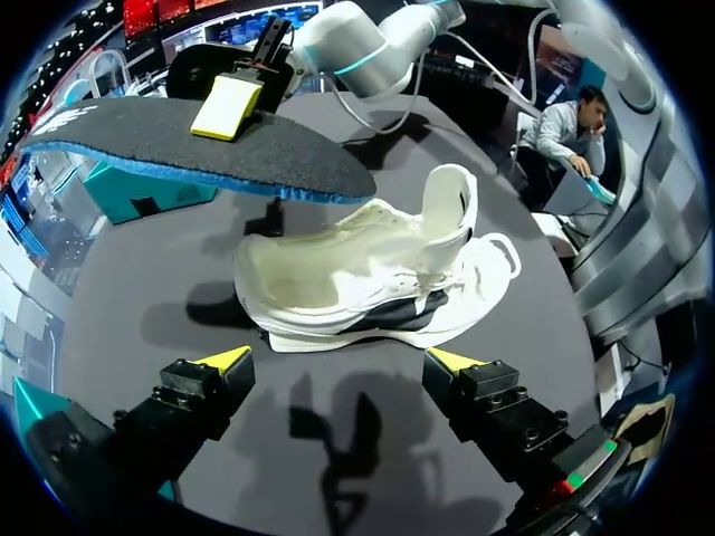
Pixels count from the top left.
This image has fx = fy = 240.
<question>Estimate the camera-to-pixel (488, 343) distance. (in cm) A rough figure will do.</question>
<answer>Roughly 23 cm from the viewpoint.</answer>
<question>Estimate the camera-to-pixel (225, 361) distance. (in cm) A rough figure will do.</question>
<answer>Roughly 8 cm from the viewpoint.</answer>
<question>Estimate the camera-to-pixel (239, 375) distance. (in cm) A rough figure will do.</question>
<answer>Roughly 8 cm from the viewpoint.</answer>
